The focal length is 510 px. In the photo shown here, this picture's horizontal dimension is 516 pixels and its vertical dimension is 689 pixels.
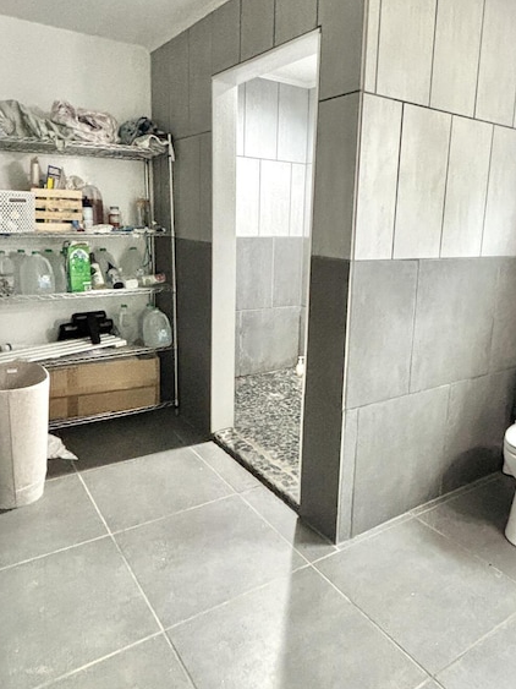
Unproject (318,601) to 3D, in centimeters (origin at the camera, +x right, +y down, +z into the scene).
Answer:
(21, 87, 178)

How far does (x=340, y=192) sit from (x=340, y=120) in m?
0.25

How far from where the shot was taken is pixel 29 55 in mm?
2788

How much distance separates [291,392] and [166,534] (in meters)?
1.69

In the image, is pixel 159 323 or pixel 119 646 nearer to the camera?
pixel 119 646

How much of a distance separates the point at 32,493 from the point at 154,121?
221 cm

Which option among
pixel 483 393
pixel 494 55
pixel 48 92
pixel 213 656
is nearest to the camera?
pixel 213 656

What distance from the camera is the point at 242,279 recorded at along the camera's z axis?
3746 millimetres

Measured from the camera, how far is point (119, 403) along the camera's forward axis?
125 inches

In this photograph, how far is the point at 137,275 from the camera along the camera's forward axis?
3316 millimetres

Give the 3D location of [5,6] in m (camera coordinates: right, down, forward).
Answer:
(-1.28, -1.73, 2.57)

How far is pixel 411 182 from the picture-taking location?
1.82 meters

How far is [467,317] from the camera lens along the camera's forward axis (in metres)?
2.20

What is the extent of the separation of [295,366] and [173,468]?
1.75m

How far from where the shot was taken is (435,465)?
2.28m

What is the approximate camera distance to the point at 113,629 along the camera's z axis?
5.52 feet

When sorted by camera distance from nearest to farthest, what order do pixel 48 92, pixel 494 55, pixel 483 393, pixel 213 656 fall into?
pixel 213 656
pixel 494 55
pixel 483 393
pixel 48 92

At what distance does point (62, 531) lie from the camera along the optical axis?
7.11ft

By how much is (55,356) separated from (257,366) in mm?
1557

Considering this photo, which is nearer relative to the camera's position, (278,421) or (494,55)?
(494,55)

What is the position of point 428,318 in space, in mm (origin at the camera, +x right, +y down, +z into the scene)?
(709, -109, 2047)

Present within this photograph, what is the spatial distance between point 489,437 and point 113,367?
84.1 inches

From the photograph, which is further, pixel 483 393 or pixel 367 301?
pixel 483 393
